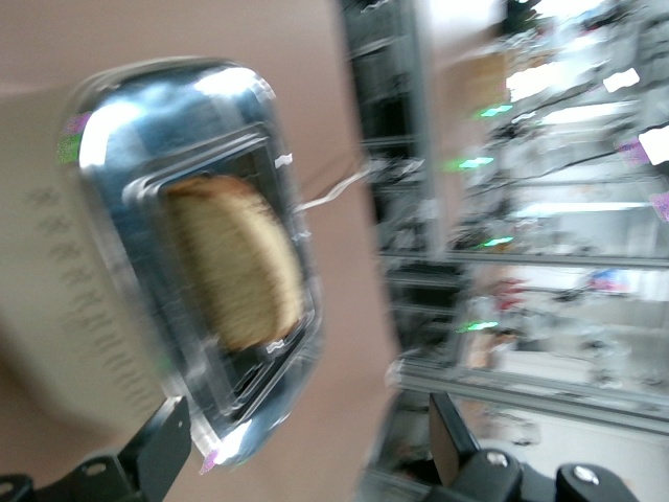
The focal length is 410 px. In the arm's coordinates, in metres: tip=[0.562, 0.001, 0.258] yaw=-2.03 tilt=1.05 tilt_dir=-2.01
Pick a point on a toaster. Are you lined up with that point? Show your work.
Toaster: pixel (127, 293)
Where the gripper would land, going straight down: (166, 362)
Offset right in the picture ≈ -0.018 m
Offset up in the picture ≈ 0.039 m
Picture right, in the arm's axes = (cos(yaw), sin(yaw)) = (cos(-2.03), sin(-2.03)) = (-0.443, -0.896)
Picture up, in the arm's axes = (-sin(yaw), cos(yaw)) = (0.896, -0.443)
Move = offset right × picture right + offset up × picture up = -0.018 × (-0.443, -0.896) + 0.039 × (0.896, -0.443) = (0.043, -0.001) m
Target = tip + move = (0.562, 0.001) + (0.043, -0.001) = (0.605, 0.000) m
Length of the move = √(0.043² + (-0.001)²) = 0.043 m
Lined up (within 0.02 m)? 0.043 ≥ 0.02, so no
